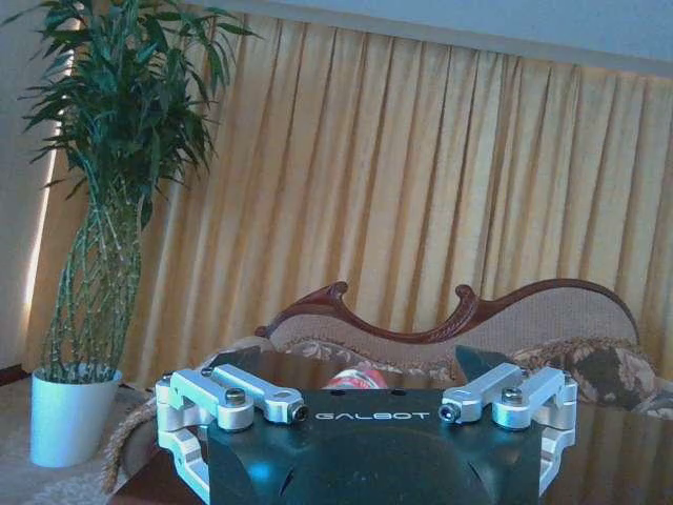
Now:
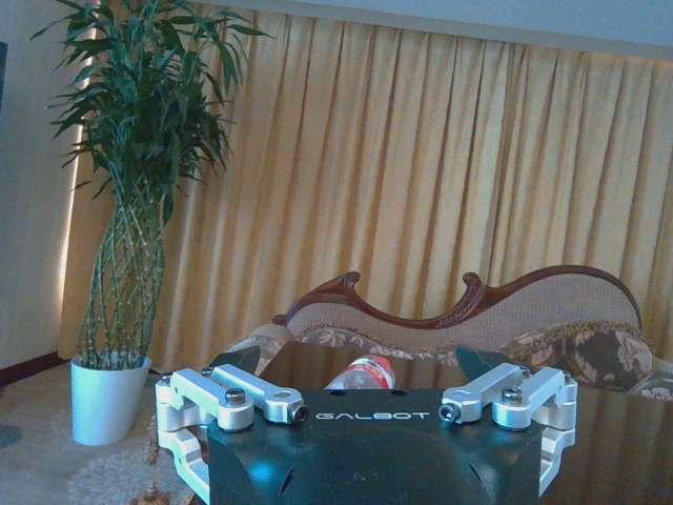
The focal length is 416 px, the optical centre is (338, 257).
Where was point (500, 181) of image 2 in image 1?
[493, 192]
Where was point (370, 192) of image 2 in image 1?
[360, 200]
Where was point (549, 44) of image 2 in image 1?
[542, 56]
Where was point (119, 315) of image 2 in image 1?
[88, 324]
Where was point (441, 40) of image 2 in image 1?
[434, 49]
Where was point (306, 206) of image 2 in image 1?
[293, 214]
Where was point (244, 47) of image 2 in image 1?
[233, 48]
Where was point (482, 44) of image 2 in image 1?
[475, 54]
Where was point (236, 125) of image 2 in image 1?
[222, 127]
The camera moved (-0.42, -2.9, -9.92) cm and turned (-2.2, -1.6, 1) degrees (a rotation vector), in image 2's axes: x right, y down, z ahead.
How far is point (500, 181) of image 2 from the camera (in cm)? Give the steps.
Same point in image 1: (493, 192)
Lens distortion: small
Without the rotation = (493, 192) rotated by (2.2, 1.6, -1) degrees = (506, 172)
Shift in y = 172 - 181 = -9 px, too small to triangulate
Depth ≈ 243.7 cm
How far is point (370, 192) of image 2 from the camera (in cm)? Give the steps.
Same point in image 1: (360, 200)
Lens distortion: small
Without the rotation = (360, 200) rotated by (2.2, 1.6, -1) degrees = (371, 183)
Shift in y = 183 - 192 = -9 px, too small to triangulate
Depth ≈ 246.8 cm
